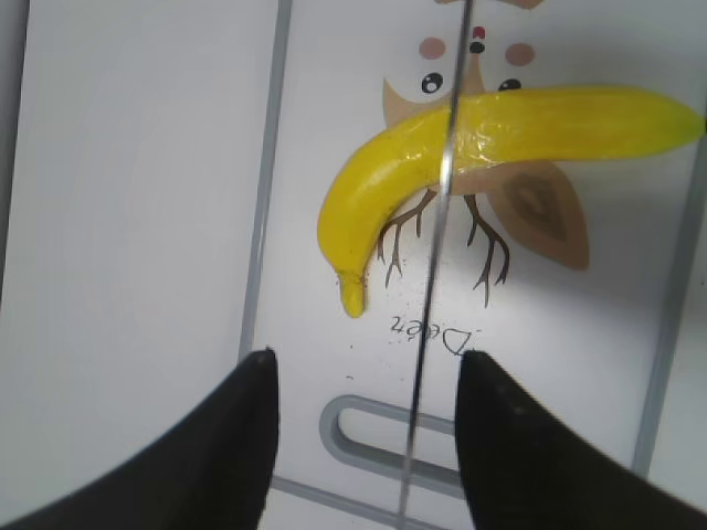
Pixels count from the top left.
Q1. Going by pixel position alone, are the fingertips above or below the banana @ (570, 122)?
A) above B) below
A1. B)

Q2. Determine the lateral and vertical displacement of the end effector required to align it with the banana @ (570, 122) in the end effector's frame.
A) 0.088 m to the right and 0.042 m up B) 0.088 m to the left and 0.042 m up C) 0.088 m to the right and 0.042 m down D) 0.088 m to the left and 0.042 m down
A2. A)

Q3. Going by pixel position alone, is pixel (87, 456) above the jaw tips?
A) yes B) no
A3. B)

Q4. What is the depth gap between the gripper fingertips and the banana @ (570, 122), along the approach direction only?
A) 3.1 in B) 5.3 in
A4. B)

